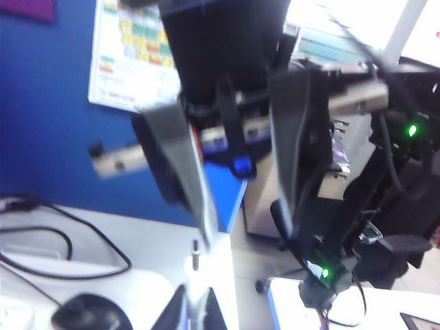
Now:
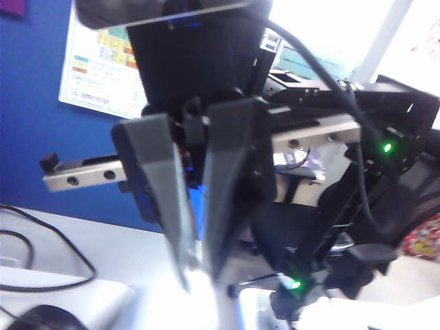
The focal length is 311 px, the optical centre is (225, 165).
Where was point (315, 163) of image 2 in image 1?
[340, 156]
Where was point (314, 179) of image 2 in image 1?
[340, 172]
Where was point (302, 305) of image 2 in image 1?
[332, 294]
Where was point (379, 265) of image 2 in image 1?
[412, 258]
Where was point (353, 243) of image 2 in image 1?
[381, 236]
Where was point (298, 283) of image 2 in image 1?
[327, 271]
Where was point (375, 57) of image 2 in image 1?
[396, 42]
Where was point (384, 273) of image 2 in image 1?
[417, 267]
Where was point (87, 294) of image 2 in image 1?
[125, 283]
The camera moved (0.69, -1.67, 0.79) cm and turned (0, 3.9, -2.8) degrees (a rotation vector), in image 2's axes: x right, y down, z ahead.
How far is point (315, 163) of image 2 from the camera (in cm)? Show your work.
In image 1: (340, 156)
Lens distortion: small
With the camera's turn undone = (340, 156) rotated by (0, -3.9, 2.8) degrees = (317, 161)
Shift in x = 317 - 315 = 2 px, too small to triangulate
Estimated depth ≈ 168.8 cm
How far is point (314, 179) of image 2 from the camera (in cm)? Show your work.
In image 1: (340, 172)
Lens distortion: small
With the camera's turn undone = (340, 172) rotated by (0, -3.9, 2.8) degrees = (316, 177)
Shift in x = 316 - 314 = 2 px, too small to triangulate
Estimated depth ≈ 161.5 cm
